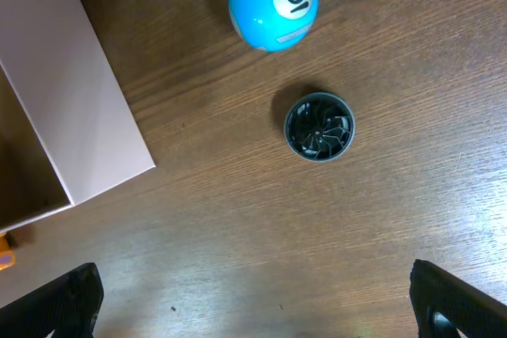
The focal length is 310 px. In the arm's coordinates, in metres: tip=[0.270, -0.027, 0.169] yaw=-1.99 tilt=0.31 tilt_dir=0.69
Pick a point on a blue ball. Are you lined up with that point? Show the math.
Blue ball: at (272, 23)
Where the gripper would land: (305, 156)
Gap right in the image: about -0.022 m
Gap up in the image: about 0.093 m
Image right, in the arm's axes = (cos(yaw), sin(yaw)) = (cos(-1.99), sin(-1.99)) = (-0.407, -0.913)
Image up, in the arm's axes = (-sin(yaw), cos(yaw)) = (0.913, -0.407)
Move = gap right * image right + gap up * image up = -0.022 * (-0.407, -0.913) + 0.093 * (0.913, -0.407) = (0.094, -0.018) m
Target = tip + move = (0.270, -0.027) + (0.094, -0.018) = (0.364, -0.045) m
Length of the move = sqrt(0.094^2 + (-0.018)^2) = 0.096 m
Lined up (within 0.02 m)? 0.096 >= 0.02, so no
